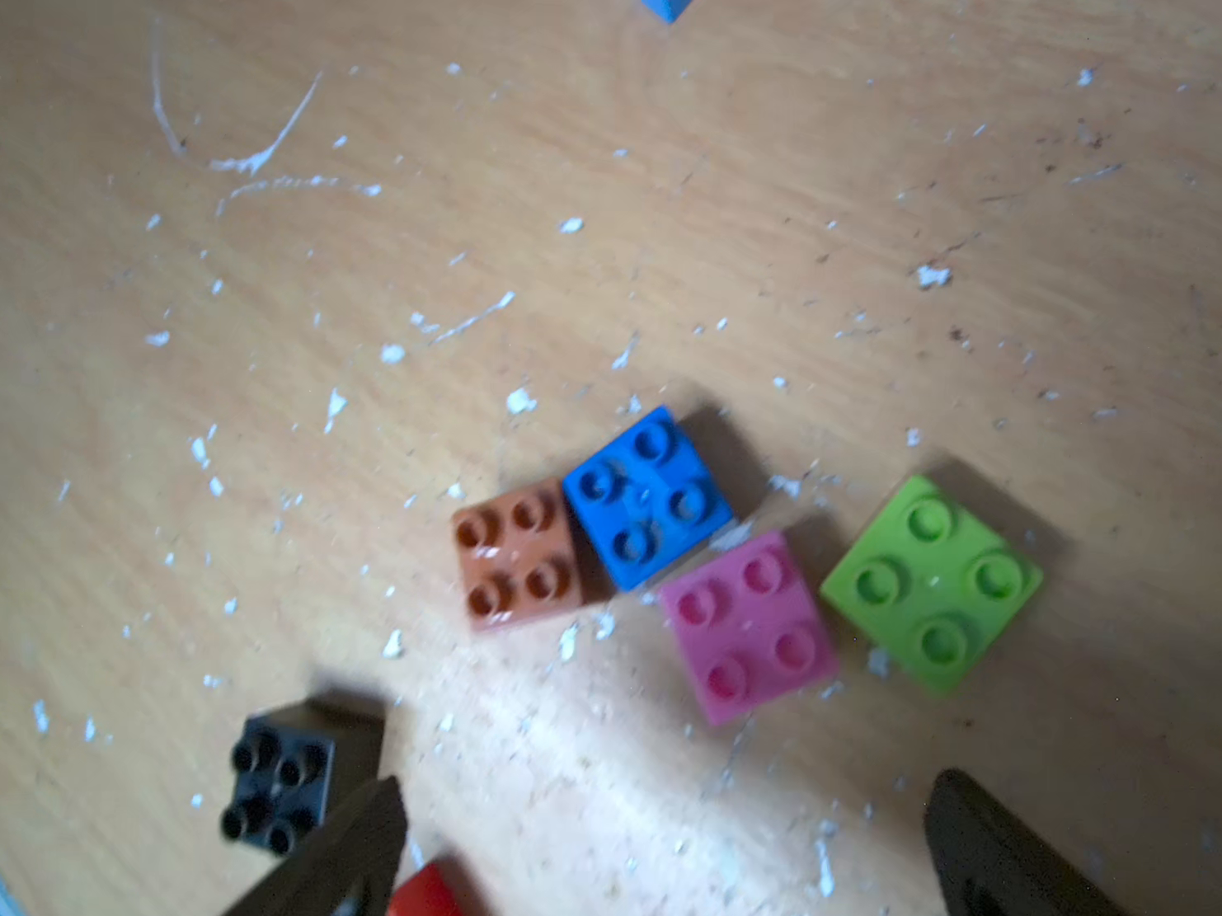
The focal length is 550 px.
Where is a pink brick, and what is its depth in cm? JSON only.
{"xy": [749, 626], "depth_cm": 12.3}
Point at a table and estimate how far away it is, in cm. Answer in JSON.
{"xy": [108, 344], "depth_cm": 21.4}
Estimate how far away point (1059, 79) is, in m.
0.14
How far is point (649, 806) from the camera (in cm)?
14.4
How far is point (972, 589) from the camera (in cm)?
11.0
